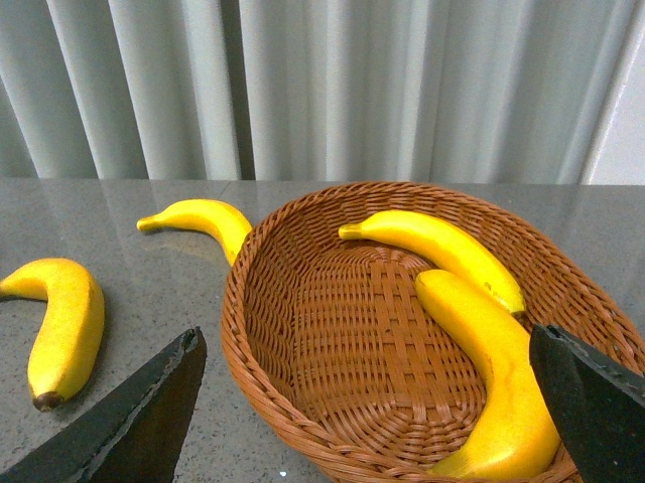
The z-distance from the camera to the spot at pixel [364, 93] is 606 mm.
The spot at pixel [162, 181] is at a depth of 638 mm.
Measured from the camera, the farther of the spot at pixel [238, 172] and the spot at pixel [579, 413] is the spot at pixel [238, 172].
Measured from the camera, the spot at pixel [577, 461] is 86 mm away.
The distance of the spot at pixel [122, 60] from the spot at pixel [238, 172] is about 237 mm.
